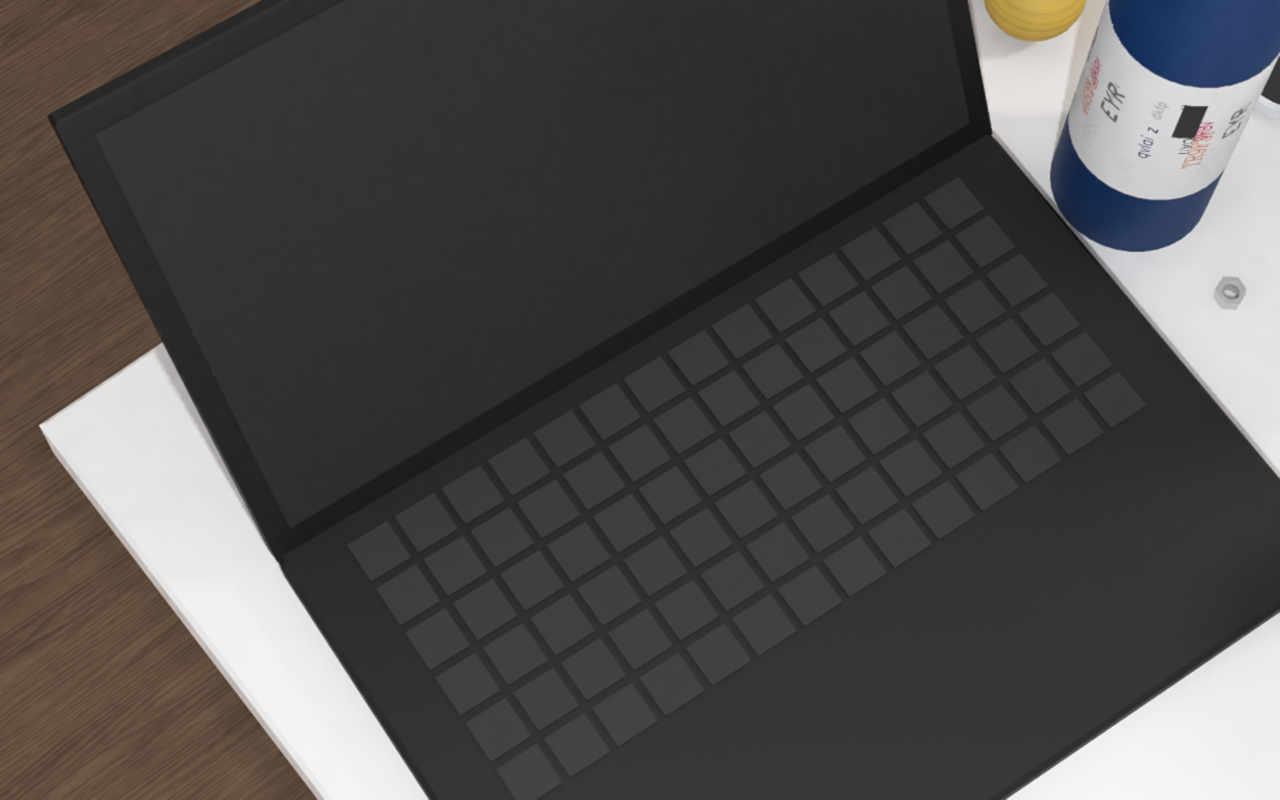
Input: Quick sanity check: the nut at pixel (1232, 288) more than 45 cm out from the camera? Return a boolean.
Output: true
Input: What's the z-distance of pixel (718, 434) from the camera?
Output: about 84.9 cm
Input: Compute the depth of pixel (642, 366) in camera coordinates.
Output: about 85.9 cm
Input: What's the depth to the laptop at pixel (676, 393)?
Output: about 85.4 cm
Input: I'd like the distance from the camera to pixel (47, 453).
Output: about 159.3 cm
